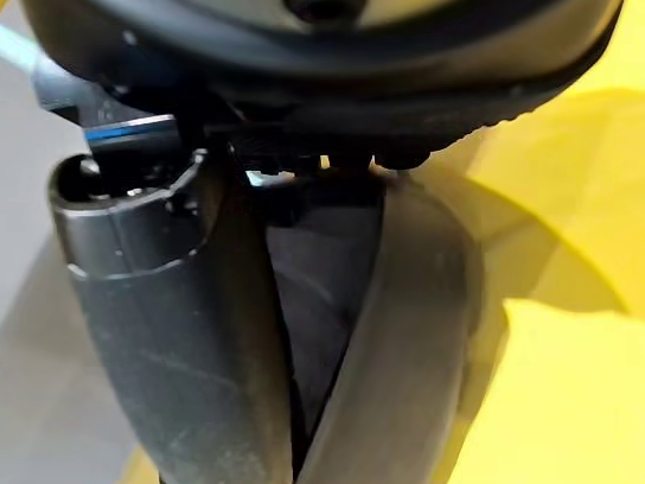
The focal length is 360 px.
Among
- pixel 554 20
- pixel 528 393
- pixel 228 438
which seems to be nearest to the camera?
pixel 554 20

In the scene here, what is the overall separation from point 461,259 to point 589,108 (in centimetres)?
6.8

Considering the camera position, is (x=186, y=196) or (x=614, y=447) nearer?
(x=186, y=196)

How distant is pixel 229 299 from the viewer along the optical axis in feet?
0.209

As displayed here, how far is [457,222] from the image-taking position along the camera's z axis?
0.416 feet

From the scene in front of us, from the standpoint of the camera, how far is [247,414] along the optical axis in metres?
0.072

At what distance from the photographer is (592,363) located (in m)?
0.098

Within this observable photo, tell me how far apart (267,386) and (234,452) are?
1.8 cm

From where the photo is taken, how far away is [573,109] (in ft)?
0.425

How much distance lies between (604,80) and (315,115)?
121mm

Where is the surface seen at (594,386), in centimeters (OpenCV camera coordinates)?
(7.1, 3.8, 9.5)

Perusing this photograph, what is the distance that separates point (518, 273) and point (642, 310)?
0.032 m

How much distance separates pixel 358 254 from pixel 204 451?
5.8cm

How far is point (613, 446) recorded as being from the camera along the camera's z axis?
0.288ft

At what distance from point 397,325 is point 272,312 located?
4.0 centimetres

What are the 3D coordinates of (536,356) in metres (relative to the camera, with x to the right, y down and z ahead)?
(0.063, 0.034, 0.108)

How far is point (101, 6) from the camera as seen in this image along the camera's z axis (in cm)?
4.7

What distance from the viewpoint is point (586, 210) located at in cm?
11.3

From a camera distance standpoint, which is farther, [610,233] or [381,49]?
[610,233]

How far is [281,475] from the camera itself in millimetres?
82

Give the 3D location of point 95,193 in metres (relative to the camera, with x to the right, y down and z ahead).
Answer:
(-0.038, -0.008, 0.059)

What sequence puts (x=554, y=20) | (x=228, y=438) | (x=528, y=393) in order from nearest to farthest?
1. (x=554, y=20)
2. (x=228, y=438)
3. (x=528, y=393)

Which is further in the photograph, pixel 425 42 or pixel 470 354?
pixel 470 354
